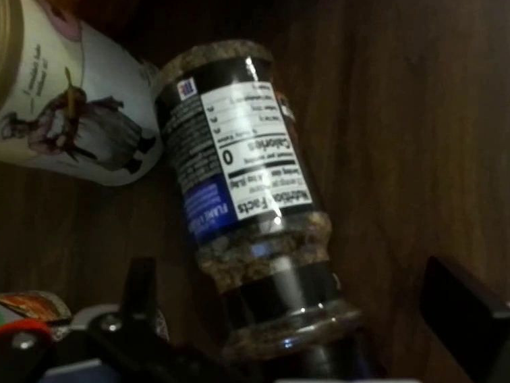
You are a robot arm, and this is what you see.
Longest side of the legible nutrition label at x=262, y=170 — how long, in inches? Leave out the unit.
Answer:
1.9
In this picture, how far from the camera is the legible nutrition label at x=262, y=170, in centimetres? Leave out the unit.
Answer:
16.7
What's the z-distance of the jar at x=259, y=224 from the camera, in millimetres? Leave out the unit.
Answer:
165
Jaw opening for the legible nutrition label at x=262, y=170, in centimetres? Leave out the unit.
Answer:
2.7
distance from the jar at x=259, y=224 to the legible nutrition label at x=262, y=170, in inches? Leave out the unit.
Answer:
0.7
